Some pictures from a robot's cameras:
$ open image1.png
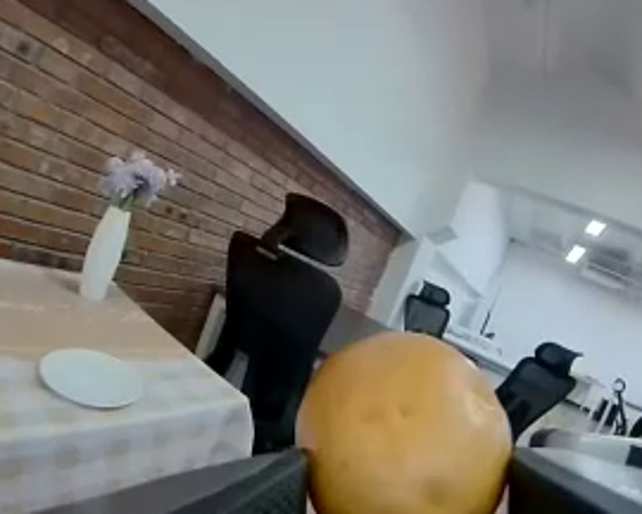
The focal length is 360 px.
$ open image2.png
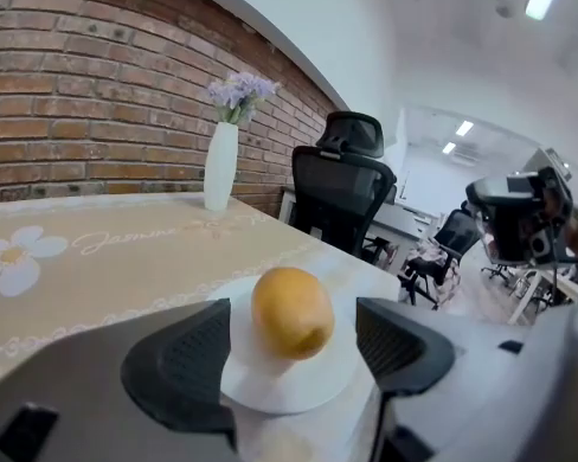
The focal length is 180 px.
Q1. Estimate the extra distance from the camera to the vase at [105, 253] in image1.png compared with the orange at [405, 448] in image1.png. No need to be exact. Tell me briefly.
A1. 0.7 m more distance.

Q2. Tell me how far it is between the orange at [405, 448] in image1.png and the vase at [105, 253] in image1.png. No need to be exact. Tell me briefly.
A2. About 0.9 m.

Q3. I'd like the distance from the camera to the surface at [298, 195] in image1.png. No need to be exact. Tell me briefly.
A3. About 1.2 m from the camera.

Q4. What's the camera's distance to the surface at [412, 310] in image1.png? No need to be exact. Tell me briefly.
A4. Roughly 2.9 m from the viewpoint.

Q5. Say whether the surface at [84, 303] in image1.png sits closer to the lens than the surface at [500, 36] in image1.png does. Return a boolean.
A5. true

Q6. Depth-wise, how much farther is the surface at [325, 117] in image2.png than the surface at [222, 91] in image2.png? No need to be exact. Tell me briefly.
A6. 0.9 m more distance.

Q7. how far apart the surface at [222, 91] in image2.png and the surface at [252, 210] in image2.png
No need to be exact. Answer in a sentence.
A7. It's about 0.3 m.

